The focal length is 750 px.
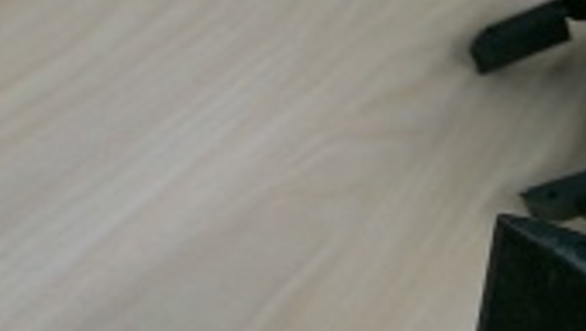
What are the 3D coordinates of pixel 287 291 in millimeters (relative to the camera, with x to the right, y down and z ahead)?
(-3, 47, 283)

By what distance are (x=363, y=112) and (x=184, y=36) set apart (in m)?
0.086

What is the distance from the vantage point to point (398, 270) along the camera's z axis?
0.988 ft

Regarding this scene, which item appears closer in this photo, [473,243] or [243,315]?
[243,315]

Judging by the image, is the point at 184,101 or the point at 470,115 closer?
the point at 184,101

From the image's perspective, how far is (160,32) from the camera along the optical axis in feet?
1.096

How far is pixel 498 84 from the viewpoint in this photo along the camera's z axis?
0.370m

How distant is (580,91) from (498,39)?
0.056 meters

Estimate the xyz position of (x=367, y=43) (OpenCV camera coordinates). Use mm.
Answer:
(32, -56, 364)

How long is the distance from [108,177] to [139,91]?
0.045m

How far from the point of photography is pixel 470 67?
37.2cm

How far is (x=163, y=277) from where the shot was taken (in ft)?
0.889

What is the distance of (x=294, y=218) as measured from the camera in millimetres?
301

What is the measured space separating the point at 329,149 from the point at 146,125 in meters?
0.078

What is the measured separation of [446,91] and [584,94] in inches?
2.69

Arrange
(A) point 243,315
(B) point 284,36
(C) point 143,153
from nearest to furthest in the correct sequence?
(A) point 243,315, (C) point 143,153, (B) point 284,36

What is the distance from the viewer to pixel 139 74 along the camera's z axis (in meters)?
0.318

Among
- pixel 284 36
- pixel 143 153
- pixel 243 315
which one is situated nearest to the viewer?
pixel 243 315

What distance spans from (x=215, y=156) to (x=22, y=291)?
3.78 inches

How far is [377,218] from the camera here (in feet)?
1.023

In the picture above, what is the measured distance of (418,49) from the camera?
370 millimetres

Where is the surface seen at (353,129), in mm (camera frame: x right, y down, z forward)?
(24, -15, 334)

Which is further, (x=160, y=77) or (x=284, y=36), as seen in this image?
(x=284, y=36)
